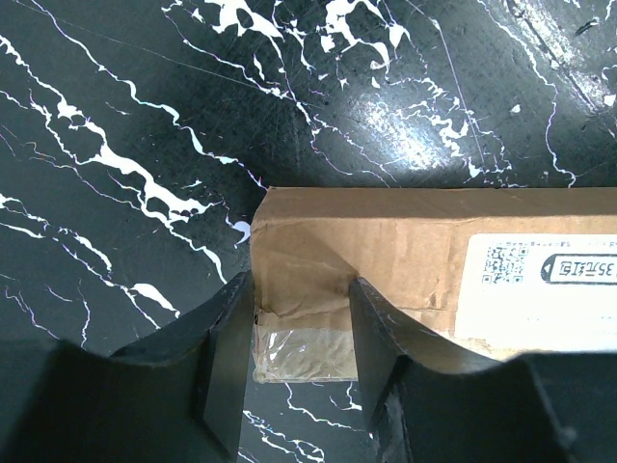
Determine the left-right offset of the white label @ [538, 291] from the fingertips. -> It's 9.2cm to the right.
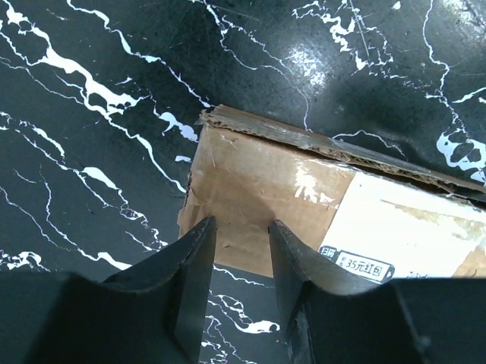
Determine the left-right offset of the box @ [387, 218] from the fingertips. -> It's 7.3cm to the right.
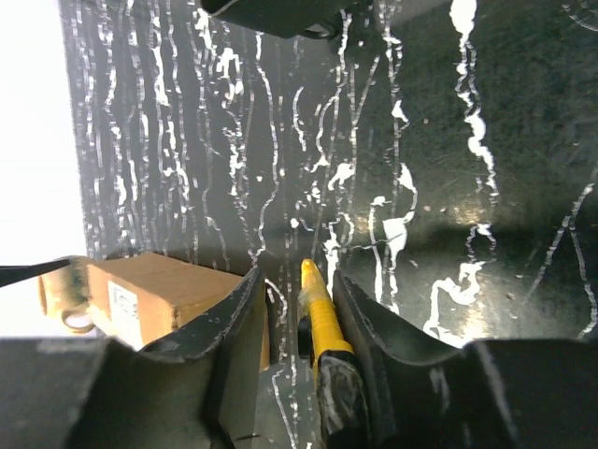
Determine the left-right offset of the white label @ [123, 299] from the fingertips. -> It's 15.3cm to the left.
